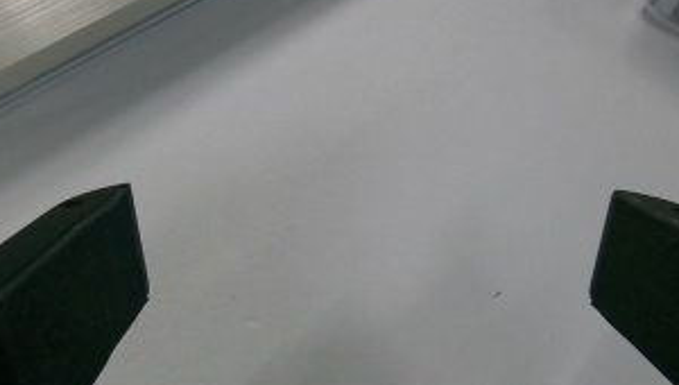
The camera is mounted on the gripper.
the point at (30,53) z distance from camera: 20 centimetres
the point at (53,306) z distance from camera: 7 centimetres
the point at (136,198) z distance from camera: 17 centimetres
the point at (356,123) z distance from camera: 19 centimetres
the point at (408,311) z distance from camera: 15 centimetres
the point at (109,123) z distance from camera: 20 centimetres
